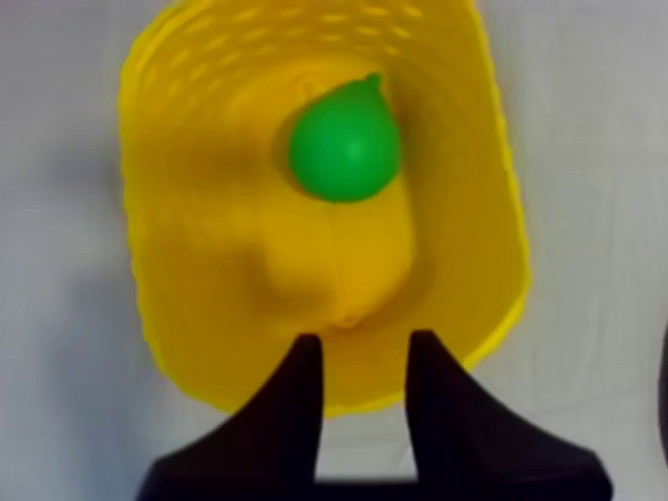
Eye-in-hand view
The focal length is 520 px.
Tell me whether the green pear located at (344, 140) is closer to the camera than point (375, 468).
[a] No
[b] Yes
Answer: b
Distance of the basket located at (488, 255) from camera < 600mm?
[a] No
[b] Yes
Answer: b
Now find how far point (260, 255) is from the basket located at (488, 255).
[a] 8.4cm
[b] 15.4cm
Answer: b
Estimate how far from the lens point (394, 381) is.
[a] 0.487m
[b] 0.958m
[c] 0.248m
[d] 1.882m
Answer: c
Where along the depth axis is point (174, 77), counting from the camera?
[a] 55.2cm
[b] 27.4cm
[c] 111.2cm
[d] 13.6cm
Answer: b
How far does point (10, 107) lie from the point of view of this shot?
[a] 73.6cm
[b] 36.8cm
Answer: b
